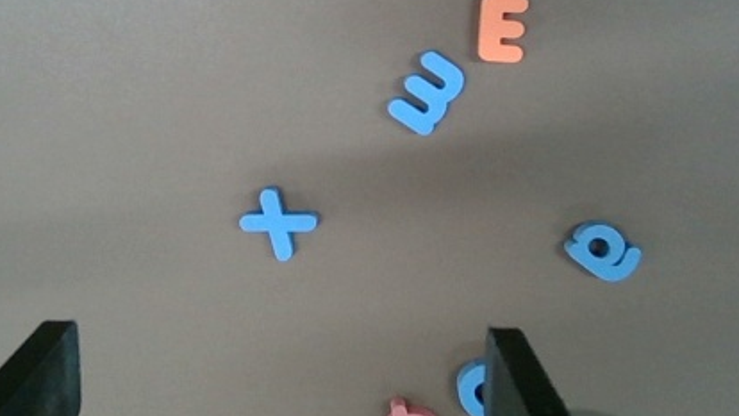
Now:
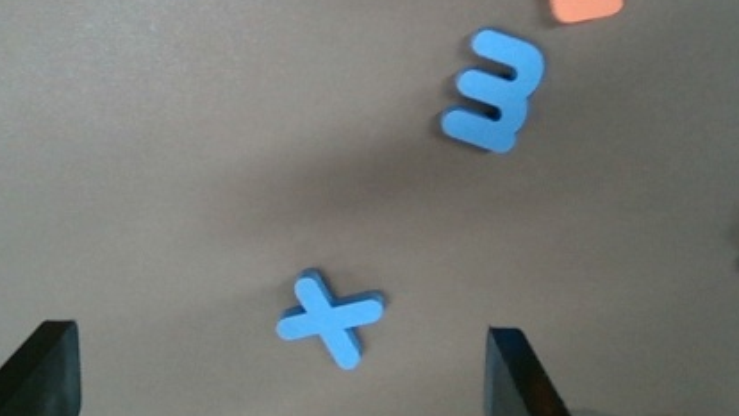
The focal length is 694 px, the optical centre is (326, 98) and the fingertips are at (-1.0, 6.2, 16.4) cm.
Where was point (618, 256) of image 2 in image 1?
[481, 225]
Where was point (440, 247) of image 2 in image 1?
[365, 191]
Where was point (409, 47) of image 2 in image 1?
[379, 51]
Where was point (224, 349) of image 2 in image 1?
[197, 228]
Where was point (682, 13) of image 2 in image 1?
[559, 73]
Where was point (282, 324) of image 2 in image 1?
[244, 219]
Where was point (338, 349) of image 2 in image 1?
[278, 245]
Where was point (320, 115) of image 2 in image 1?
[307, 82]
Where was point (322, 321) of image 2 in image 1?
[273, 223]
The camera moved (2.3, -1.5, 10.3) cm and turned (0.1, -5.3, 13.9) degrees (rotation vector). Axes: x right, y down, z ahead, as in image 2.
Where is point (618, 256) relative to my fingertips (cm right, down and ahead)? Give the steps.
In image 1: (481, 225)
Lens distortion: small
Corrected for the turn = (481, 225) rotated by (-0.1, 5.3, -13.9) degrees = (577, 180)
Disparity in y = 180 - 256 = -76 px
Pixels from centre = 180 - 98 = 82 px
Depth = (focal length × move down - pixels from centre × move ahead) / disparity = (694 × (-1.5) - 82 × 10.3) / (-76) = (-1041 - 844.6) / (-76) = -1885.6 / (-76) = 24.8 cm
Right of the camera = (x - centre x) × depth / focal length = (618 - 326) × 24.8 / 694 = 10.4 cm
Down from the camera = (y - centre y) × depth / focal length = (256 - 98) × 24.8 / 694 = 5.6 cm
From the fingertips = (right, down, depth) - fingertips = (10.4, 5.6, 24.8) - (-1.0, 6.2, 16.4) = (11.4, -0.6, 8.4) cm
Between the fingers? no
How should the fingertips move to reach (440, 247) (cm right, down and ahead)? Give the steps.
In image 1: (365, 191)
Lens distortion: small
Corrected for the turn = (365, 191) rotated by (-0.1, 5.3, -13.9) degrees = (451, 173)
Disparity in y = 173 - 247 = -74 px
Pixels from centre = 173 - 98 = 75 px
Depth = (focal length × move down - pixels from centre × move ahead) / disparity = (694 × (-1.5) - 75 × 10.3) / (-74) = (-1041 - 772.5) / (-74) = -1813.5 / (-74) = 24.5 cm
Right of the camera = (x - centre x) × depth / focal length = (440 - 326) × 24.5 / 694 = 4.0 cm
Down from the camera = (y - centre y) × depth / focal length = (247 - 98) × 24.5 / 694 = 5.3 cm
From the fingertips = (right, down, depth) - fingertips = (4.0, 5.3, 24.5) - (-1.0, 6.2, 16.4) = (5.0, -0.9, 8.1) cm
Between the fingers? no
